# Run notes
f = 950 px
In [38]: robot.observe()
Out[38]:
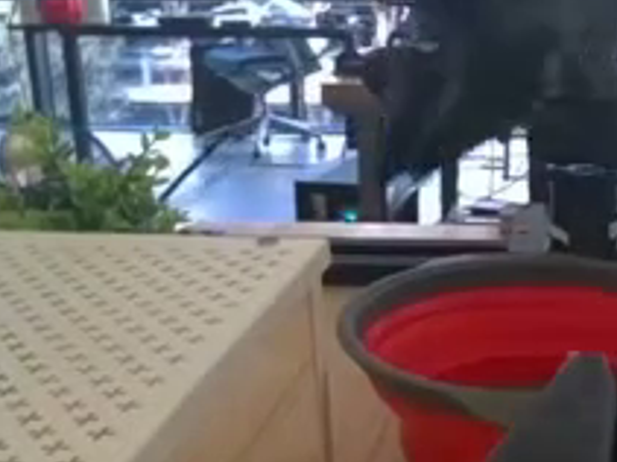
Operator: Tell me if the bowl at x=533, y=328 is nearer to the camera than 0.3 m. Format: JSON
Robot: {"estimate": false}
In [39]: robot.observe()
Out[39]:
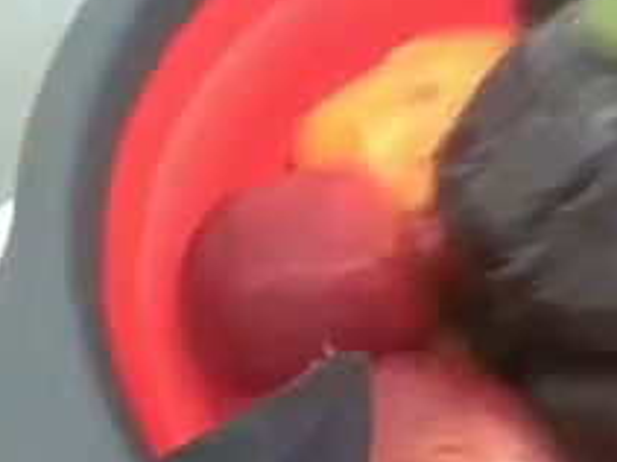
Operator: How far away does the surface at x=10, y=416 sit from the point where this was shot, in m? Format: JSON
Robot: {"estimate_m": 0.152}
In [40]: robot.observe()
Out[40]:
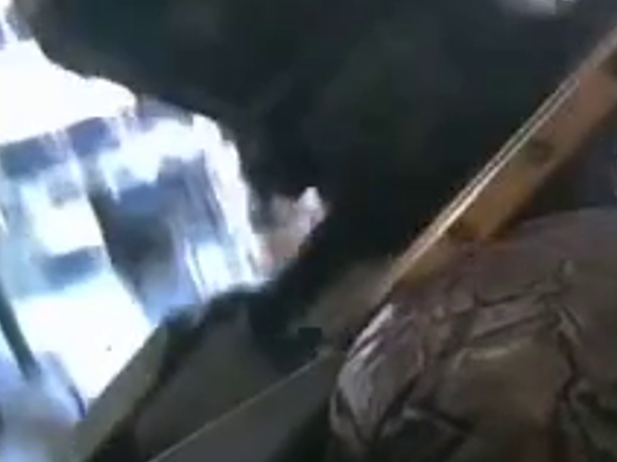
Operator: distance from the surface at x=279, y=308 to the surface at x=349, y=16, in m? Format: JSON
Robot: {"estimate_m": 0.054}
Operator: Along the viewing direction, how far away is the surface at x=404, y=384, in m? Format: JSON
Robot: {"estimate_m": 0.085}
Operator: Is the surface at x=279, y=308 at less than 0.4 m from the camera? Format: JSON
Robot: {"estimate": true}
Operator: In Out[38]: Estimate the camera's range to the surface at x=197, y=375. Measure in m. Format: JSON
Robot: {"estimate_m": 0.292}
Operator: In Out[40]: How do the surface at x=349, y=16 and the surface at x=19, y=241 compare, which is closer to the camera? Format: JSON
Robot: {"estimate": "surface at x=349, y=16"}
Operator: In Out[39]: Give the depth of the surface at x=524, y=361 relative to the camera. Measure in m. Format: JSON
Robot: {"estimate_m": 0.174}
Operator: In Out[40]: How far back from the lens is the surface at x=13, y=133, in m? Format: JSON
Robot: {"estimate_m": 4.426}
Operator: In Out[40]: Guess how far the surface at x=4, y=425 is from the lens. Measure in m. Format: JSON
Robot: {"estimate_m": 3.462}
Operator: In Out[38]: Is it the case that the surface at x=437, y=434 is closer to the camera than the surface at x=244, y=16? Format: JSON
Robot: {"estimate": true}
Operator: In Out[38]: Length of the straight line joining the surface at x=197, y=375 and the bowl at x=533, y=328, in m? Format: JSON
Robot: {"estimate_m": 0.304}
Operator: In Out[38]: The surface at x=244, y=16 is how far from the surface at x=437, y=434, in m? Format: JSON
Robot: {"estimate_m": 4.209}
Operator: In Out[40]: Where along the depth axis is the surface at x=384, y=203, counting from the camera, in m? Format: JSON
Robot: {"estimate_m": 0.173}
